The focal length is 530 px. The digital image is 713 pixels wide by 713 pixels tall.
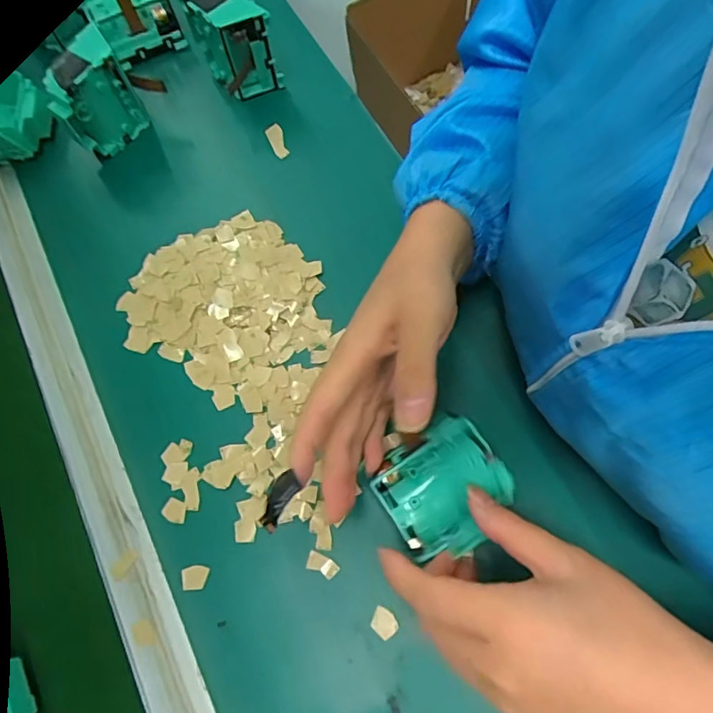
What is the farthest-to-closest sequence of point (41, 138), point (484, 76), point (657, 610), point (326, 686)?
point (41, 138) > point (484, 76) > point (326, 686) > point (657, 610)

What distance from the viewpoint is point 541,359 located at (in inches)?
11.32

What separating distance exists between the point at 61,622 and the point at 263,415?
0.202 m

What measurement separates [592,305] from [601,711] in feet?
0.556

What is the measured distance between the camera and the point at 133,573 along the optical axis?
13.59 inches

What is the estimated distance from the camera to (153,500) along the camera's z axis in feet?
1.180

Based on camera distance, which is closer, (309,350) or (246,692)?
(246,692)

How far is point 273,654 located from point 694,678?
0.743 feet

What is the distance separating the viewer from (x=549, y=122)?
255mm

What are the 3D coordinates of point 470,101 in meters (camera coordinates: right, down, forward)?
(0.074, -0.165, 0.341)

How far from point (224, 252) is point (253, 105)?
0.501ft

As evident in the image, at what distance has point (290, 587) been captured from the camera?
33.9cm

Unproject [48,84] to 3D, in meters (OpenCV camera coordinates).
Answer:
(-0.228, -0.201, 0.388)

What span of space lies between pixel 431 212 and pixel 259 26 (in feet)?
0.712

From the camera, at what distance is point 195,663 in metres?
0.325

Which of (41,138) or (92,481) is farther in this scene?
(41,138)

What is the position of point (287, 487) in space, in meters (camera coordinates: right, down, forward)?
(-0.036, 0.069, 0.277)

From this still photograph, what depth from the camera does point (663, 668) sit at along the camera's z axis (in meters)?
0.216

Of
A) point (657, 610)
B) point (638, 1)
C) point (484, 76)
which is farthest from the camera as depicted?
point (484, 76)

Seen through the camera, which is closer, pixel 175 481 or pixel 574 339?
pixel 574 339

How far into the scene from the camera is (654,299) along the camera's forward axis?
21.7cm

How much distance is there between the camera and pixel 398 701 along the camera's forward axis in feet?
1.022

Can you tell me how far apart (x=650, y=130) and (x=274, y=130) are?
325mm
